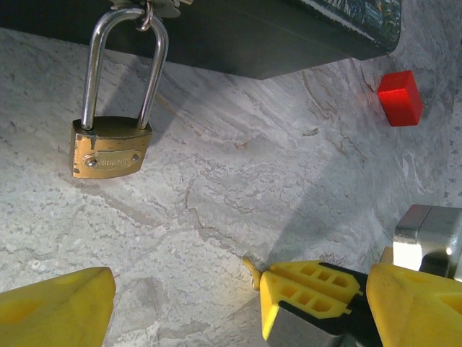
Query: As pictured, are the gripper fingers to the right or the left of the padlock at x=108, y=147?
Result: right
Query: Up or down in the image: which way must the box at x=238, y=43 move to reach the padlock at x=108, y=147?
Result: down
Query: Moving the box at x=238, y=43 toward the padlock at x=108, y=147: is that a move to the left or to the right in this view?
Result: left
